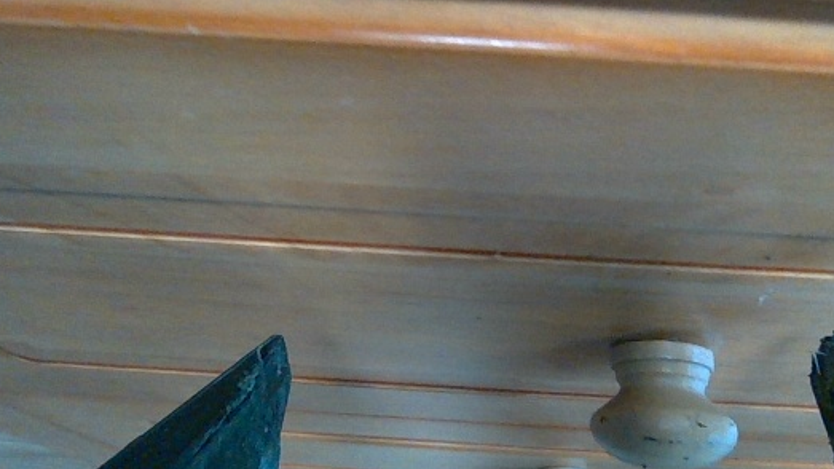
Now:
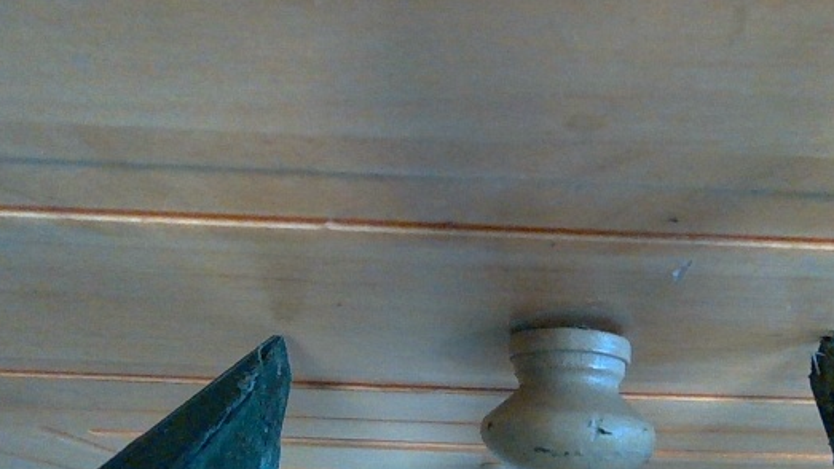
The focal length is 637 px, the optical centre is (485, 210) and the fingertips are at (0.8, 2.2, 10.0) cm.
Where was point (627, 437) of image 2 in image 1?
[718, 431]
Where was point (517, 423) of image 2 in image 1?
[628, 417]
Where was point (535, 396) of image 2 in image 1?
[639, 396]
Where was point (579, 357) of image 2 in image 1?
[675, 365]
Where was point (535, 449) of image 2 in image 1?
[643, 438]
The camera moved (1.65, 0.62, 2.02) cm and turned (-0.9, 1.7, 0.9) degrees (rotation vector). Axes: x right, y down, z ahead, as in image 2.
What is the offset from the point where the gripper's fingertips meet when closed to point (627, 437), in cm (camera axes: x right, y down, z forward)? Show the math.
In image 1: (718, 431)
Lens distortion: small
Without the rotation = (718, 431) rotated by (0.9, -1.7, -0.9) degrees = (699, 414)
Parallax in x = 699 − 627 = 72 px
Pixels from centre = 699 − 485 = 214 px
Depth = (focal length × move right − pixels from centre × move ahead) / parallax = (637 × 1.65 − 214 × 2.02) / 72 = (1051.05 − 432.28) / 72 = 618.77 / 72 = 8.6 cm
Right of the camera = (x − centre x) × depth / focal length = (627 − 485) × 8.6 / 637 = 1.9 cm
Down from the camera = (y − centre y) × depth / focal length = (437 − 210) × 8.6 / 637 = 3.1 cm
From the fingertips = (right, down, depth) − fingertips = (1.9, 3.1, 8.6) − (0.8, 2.2, 10.0) = (1.1, 0.9, -1.4) cm
Between the fingers? yes
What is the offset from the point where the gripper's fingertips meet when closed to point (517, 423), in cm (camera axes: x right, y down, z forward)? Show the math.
In image 1: (628, 417)
Lens distortion: small
Without the rotation = (628, 417) rotated by (0.9, -1.7, -0.9) degrees = (611, 403)
Parallax in x = 611 − 517 = 94 px
Pixels from centre = 611 − 485 = 126 px
Depth = (focal length × move right − pixels from centre × move ahead) / parallax = (637 × 1.65 − 126 × 2.02) / 94 = (1051.05 − 254.52) / 94 = 796.53 / 94 = 8.5 cm
Right of the camera = (x − centre x) × depth / focal length = (517 − 485) × 8.5 / 637 = 0.4 cm
Down from the camera = (y − centre y) × depth / focal length = (423 − 210) × 8.5 / 637 = 2.8 cm
From the fingertips = (right, down, depth) − fingertips = (0.4, 2.8, 8.5) − (0.8, 2.2, 10.0) = (-0.4, 0.6, -1.5) cm
Between the fingers? yes
